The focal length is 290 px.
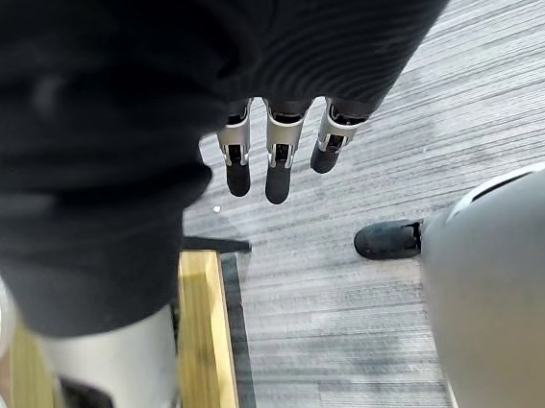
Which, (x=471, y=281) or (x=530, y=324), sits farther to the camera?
(x=471, y=281)

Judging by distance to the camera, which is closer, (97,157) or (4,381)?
(97,157)

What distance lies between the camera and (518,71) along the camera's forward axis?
503 millimetres

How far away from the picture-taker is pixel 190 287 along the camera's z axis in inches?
20.46

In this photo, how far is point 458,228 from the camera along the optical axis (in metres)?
0.196

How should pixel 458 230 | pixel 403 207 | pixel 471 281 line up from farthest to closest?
pixel 403 207, pixel 458 230, pixel 471 281

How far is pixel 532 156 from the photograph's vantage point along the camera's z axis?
484 millimetres

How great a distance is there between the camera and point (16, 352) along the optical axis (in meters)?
0.211

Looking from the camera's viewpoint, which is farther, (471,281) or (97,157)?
(471,281)

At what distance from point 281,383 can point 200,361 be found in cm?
18.1

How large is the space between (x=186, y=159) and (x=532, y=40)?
2.260 feet

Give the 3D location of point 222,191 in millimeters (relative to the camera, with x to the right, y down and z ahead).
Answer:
(-118, -28, 671)

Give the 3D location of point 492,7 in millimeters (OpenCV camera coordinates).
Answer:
(388, -348, 527)

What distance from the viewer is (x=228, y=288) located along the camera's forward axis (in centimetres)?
63.8

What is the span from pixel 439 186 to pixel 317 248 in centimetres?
24.2

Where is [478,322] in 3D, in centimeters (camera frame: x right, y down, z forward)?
(9.5, 5.5, 13.6)

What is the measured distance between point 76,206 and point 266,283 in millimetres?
592

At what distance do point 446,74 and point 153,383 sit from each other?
0.648 m

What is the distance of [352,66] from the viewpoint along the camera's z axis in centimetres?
6.8

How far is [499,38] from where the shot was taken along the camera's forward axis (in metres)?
0.518

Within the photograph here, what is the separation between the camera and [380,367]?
1.698ft

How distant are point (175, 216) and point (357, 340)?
1.868 ft

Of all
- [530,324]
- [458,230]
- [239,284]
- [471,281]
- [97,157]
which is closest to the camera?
[97,157]
